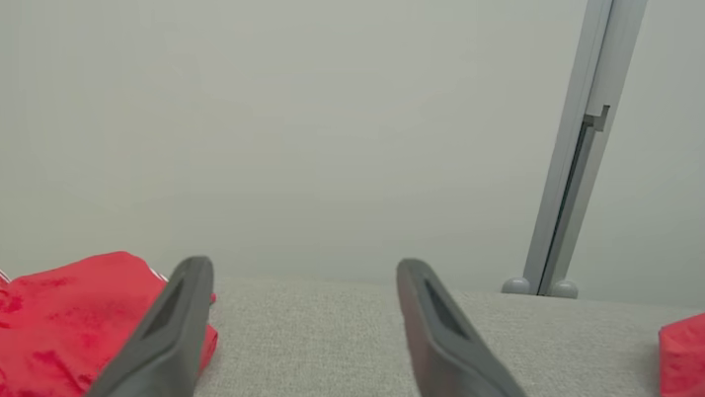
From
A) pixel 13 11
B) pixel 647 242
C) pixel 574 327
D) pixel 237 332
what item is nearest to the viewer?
pixel 237 332

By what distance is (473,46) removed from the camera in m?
0.640

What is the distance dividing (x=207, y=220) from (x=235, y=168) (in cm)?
9.6

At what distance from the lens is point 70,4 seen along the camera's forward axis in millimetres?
625

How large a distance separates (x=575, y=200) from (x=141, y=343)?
72.2cm

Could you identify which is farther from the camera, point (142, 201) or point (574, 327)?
point (142, 201)

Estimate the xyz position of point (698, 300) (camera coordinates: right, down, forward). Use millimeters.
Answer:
(519, 155, 742)

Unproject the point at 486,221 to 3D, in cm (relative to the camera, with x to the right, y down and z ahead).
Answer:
(19.3, 3.6, 71.6)

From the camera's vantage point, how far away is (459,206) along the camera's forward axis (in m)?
0.709

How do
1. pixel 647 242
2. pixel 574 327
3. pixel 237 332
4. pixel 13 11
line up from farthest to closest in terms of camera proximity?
pixel 647 242, pixel 13 11, pixel 574 327, pixel 237 332

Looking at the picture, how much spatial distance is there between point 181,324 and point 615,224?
0.749 meters

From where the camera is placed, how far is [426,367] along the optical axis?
8.1 centimetres

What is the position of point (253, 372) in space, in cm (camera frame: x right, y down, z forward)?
(-6.5, 11.6, 30.9)

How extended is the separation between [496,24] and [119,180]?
0.559 metres

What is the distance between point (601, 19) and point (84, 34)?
660 mm

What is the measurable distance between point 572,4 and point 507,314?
1.369 ft

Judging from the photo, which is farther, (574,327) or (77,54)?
(77,54)

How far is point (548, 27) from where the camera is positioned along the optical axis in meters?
0.632

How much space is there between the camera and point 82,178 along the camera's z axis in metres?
0.705

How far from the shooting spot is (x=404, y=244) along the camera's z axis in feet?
2.391

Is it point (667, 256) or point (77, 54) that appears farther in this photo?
point (667, 256)

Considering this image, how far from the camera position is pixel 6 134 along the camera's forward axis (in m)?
0.684

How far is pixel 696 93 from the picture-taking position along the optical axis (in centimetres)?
64.9
